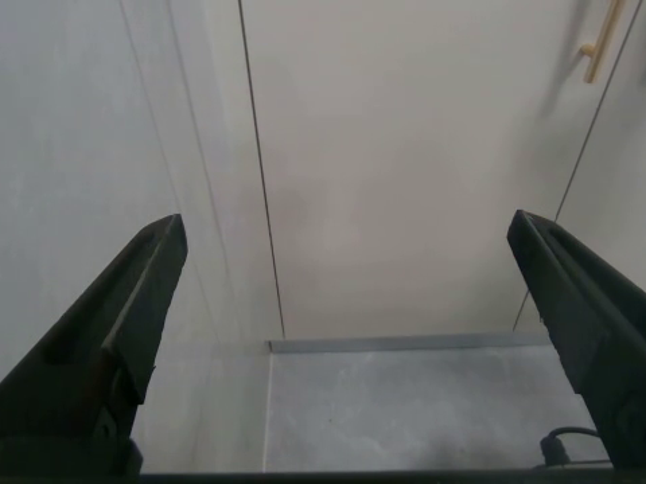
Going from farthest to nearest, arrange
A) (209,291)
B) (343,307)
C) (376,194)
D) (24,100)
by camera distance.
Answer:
1. (343,307)
2. (376,194)
3. (209,291)
4. (24,100)

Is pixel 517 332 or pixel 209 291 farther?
pixel 517 332

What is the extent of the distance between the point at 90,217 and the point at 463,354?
77.9 centimetres

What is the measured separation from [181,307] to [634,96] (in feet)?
1.76

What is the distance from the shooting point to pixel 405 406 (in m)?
0.77

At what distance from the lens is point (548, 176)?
0.57 metres

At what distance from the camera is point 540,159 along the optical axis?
0.55m

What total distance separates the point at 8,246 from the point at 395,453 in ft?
2.27

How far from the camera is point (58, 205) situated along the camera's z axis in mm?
186

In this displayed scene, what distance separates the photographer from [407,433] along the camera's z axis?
2.413 ft

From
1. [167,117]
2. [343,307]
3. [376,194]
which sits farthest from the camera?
[343,307]

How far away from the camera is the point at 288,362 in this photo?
2.742 ft

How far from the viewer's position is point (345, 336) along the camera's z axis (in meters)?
0.76

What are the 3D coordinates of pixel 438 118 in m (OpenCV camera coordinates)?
(0.132, -0.141, 0.506)

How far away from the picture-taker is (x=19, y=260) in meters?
0.16

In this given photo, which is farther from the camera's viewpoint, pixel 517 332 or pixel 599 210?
pixel 517 332

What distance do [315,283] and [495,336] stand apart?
400 millimetres

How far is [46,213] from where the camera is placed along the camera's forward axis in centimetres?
17.8

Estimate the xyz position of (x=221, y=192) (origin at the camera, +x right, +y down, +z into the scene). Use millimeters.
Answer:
(-105, -51, 459)

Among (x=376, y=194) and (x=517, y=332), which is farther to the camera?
(x=517, y=332)

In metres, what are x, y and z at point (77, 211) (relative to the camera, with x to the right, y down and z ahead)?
(-0.112, -0.014, 0.199)

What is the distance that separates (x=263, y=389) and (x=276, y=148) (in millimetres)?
416

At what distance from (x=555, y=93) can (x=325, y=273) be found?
14.69 inches
